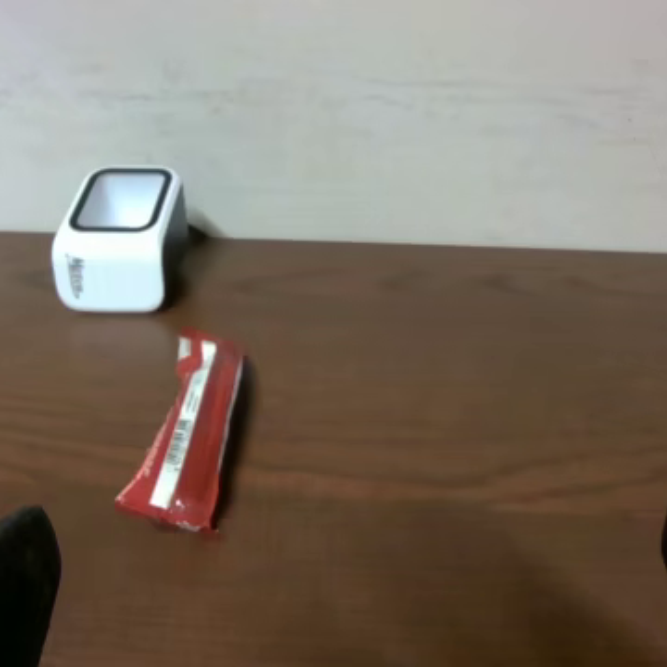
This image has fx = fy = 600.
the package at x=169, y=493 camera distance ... 28.8 cm.
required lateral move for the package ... Left.
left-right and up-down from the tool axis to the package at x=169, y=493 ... 8.6 cm left; 12.0 cm down.
